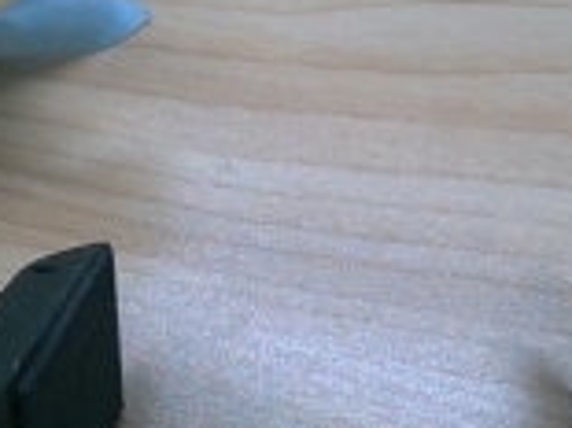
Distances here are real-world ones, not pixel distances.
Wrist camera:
| distance from point (341, 385) to point (367, 378) | 0.004 m |
| camera-to-point (212, 381) distance | 0.107 m |
| 3D distance between point (374, 193) and point (311, 182) | 0.010 m |
| camera depth of point (94, 297) | 0.081 m |
| point (374, 193) depth value | 0.123 m |
